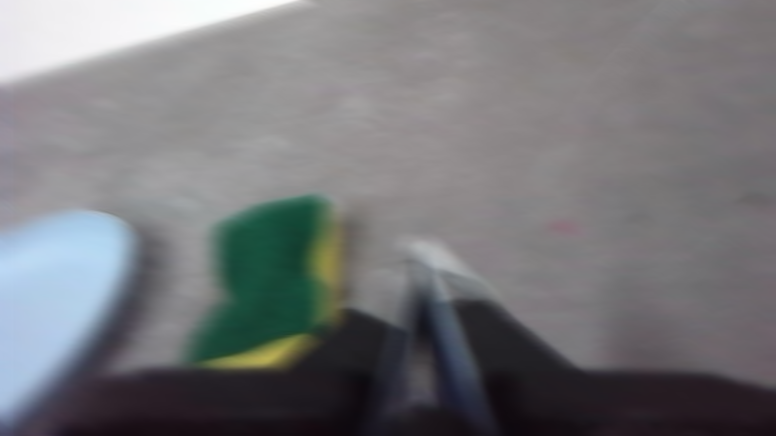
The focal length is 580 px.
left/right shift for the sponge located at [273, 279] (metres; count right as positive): -0.074
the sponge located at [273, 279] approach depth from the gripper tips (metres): 0.133
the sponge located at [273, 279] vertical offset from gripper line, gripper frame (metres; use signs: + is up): -0.097
